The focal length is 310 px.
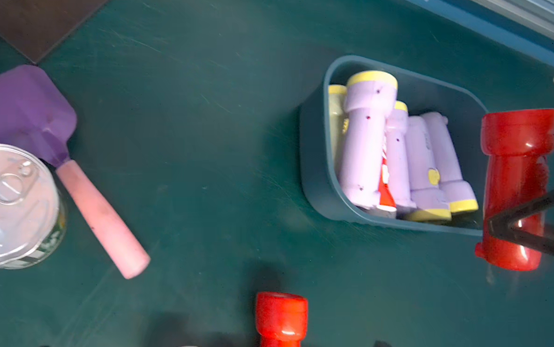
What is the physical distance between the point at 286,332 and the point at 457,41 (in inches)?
20.23

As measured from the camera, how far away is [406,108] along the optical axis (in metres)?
0.405

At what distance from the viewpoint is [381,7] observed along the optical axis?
19.62 inches

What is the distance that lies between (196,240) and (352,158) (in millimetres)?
165

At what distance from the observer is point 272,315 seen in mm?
270

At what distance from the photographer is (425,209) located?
0.380 m

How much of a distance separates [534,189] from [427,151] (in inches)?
5.02

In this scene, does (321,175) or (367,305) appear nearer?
(321,175)

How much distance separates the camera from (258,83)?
0.362 metres

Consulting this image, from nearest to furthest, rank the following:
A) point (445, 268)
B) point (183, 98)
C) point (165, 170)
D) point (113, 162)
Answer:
point (113, 162)
point (165, 170)
point (183, 98)
point (445, 268)

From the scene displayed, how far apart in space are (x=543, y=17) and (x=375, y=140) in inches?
17.25

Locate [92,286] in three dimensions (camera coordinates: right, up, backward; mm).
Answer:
(-153, -88, -235)

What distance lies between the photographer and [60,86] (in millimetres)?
252

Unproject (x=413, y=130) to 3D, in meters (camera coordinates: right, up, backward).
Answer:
(0.155, 0.048, -0.411)

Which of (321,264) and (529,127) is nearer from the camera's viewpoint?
(529,127)

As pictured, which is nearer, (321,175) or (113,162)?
(113,162)

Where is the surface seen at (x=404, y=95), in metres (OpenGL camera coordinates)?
(0.150, 0.090, -0.424)

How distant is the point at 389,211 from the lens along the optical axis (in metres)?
0.340

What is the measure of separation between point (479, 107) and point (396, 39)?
5.52 inches

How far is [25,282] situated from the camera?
21.2 cm

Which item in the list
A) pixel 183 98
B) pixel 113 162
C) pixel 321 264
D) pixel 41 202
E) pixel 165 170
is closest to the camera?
pixel 41 202

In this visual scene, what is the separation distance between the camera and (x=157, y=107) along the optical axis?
0.295m

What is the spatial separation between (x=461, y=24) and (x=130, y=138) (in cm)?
56.4
